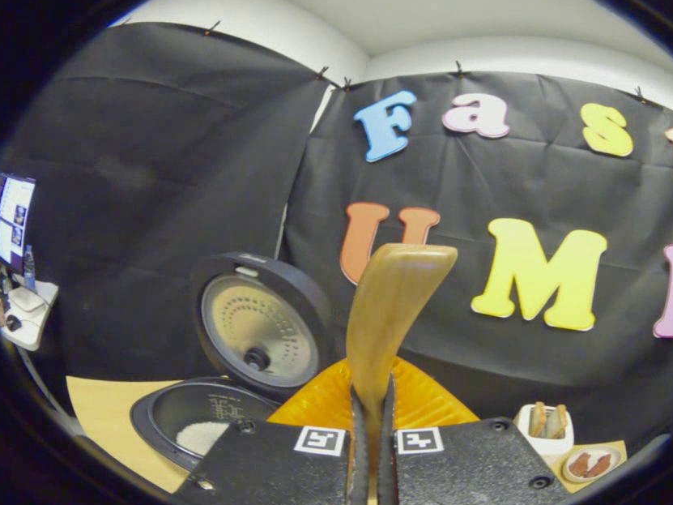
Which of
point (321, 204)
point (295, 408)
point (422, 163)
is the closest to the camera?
point (295, 408)

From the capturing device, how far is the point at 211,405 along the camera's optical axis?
318 mm

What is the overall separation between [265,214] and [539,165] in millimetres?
969

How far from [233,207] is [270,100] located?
558 mm

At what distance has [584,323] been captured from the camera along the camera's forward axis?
16.71 inches

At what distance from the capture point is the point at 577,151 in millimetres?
484

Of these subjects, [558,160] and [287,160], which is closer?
[558,160]

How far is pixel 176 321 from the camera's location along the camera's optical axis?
2.587 ft

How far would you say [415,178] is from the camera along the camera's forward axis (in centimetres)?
79.9

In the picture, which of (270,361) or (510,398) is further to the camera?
(510,398)

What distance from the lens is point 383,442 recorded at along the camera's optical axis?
0.202ft

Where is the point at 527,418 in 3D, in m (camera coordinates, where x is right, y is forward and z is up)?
(0.370, 0.313, -0.387)

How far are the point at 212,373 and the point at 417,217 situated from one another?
1.011m

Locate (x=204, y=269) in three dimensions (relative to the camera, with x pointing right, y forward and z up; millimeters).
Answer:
(-166, 298, -23)

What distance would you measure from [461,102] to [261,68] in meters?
0.863

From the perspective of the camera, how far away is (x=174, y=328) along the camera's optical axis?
0.784 metres

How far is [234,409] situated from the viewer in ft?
1.079

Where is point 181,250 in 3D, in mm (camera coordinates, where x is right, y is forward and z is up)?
(-544, 801, 7)

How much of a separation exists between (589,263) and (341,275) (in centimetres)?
76.9

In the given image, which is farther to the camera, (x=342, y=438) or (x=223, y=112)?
(x=223, y=112)

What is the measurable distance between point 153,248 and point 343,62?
4.575ft

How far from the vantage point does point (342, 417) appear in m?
0.079

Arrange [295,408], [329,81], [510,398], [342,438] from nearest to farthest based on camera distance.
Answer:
[342,438] → [295,408] → [510,398] → [329,81]
